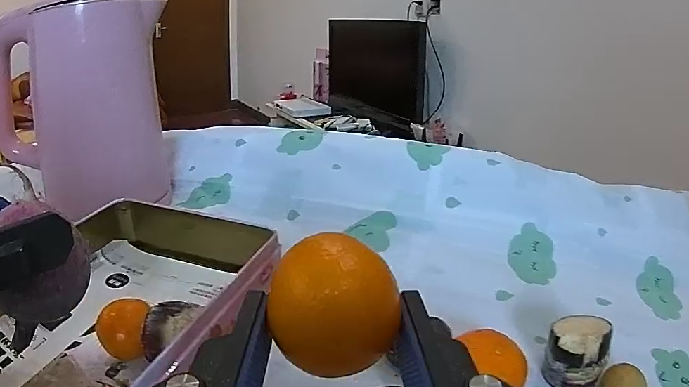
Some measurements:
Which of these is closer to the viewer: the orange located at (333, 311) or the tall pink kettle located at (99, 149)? the orange
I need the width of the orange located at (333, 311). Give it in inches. 1.3 in
